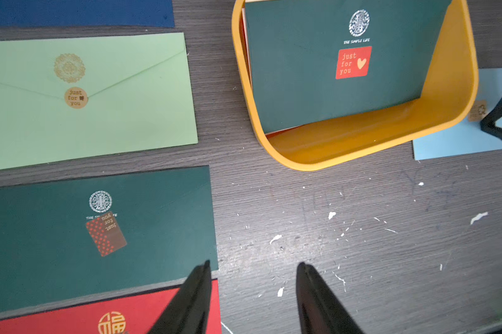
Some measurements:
Suppose a tracker confused the two and placed the light blue envelope near (x=460, y=140) at the shared red envelope near (x=107, y=326)'s location. In the image, is its error toward the left or right?
Answer:
left
Switching sharp focus from the dark green paper envelope near (x=39, y=262) to the light blue envelope near (x=460, y=140), should the focus distance move farther or nearer?
Answer:
farther
If the shared red envelope near (x=107, y=326) were turned to face the light blue envelope near (x=460, y=140), would it be facing to the right or left in the photo?
Answer:
right
Which of the light blue envelope near (x=460, y=140) or the dark green paper envelope near (x=39, y=262) has the larger y coordinate if y increases upward in the image?
Answer:
the light blue envelope
